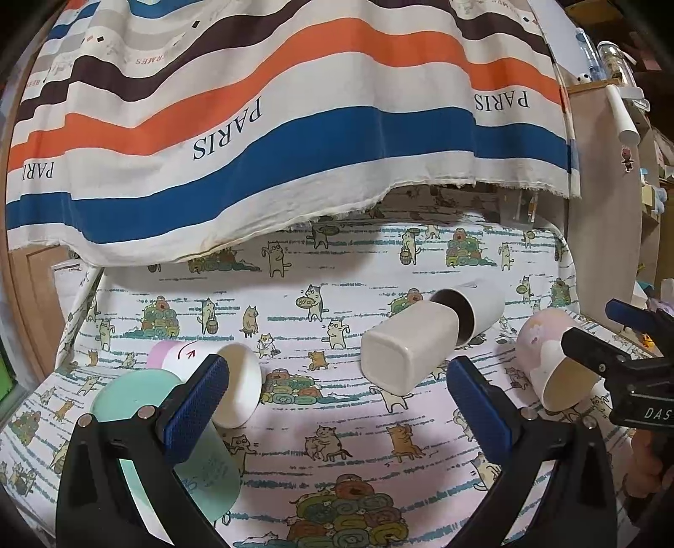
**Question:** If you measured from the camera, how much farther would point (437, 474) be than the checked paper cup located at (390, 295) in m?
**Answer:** Not in this picture.

**Question:** Point to the mint cup.
**Answer:** (135, 401)

**Question:** Distance between point (170, 104) and the small white cup located at (238, 384) please
I need it in m.
**Answer:** 0.387

